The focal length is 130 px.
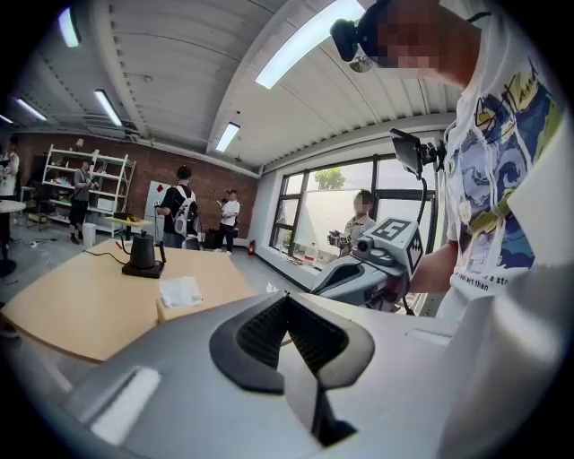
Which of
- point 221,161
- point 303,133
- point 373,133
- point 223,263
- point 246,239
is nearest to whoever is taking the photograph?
point 223,263

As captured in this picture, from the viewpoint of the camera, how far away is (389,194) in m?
1.730

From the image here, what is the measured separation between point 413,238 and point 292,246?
3.110 meters

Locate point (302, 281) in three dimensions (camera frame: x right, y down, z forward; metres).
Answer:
(0.297, 1.007, 2.436)

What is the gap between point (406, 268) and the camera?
153 mm

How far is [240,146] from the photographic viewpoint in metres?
3.092

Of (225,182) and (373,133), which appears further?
(225,182)

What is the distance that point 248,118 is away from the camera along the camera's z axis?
2.016 m

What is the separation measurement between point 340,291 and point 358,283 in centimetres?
2.9

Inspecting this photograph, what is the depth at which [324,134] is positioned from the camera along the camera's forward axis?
7.091 ft

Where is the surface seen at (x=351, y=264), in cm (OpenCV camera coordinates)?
(10.7, 6.1, 20.8)

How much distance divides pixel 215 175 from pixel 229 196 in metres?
0.889

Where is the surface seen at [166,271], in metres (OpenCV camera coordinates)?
(-0.649, 0.230, 0.570)

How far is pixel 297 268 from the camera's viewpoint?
260.1 centimetres

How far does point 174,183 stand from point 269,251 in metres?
3.236

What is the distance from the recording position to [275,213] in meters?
3.976

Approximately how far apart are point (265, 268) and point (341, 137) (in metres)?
3.200

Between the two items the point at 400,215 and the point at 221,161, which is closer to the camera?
the point at 400,215

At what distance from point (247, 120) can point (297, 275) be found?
3.127m

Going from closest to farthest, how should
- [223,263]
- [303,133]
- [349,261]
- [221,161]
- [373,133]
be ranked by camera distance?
[349,261]
[223,263]
[373,133]
[303,133]
[221,161]

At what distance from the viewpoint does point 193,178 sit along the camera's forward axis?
3296 millimetres

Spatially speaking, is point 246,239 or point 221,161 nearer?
point 221,161

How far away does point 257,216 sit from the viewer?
4.313 metres
